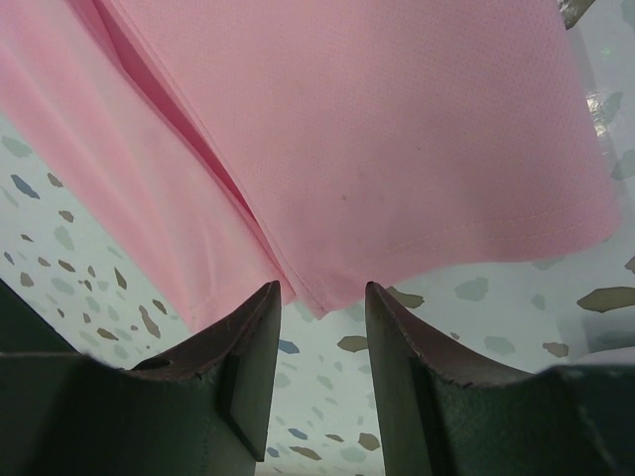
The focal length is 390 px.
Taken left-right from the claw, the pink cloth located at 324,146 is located 0.1 centimeters to the right.
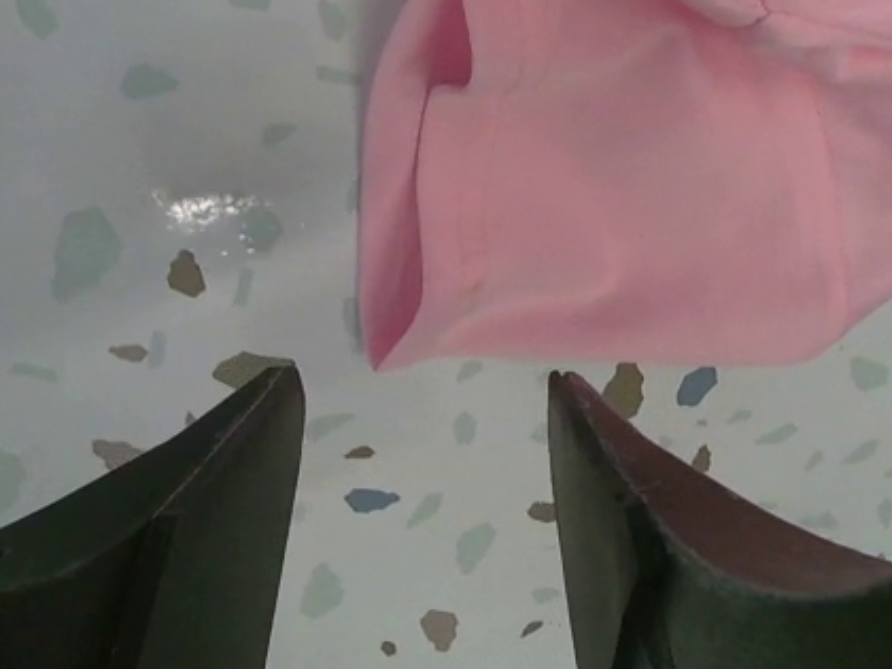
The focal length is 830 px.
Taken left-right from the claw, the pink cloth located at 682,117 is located 6.4 centimeters to the right.
